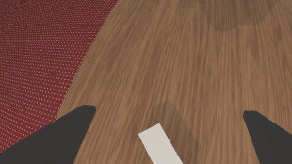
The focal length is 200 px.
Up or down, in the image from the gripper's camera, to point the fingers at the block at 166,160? To face the block at 166,160 head-on, the arm should shift in its camera frame down.
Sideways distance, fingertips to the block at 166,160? To be in line with the block at 166,160, the fingertips should slide 0.4 cm to the left.
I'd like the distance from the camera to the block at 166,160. The camera is separated from the block at 166,160 by 15.3 cm.
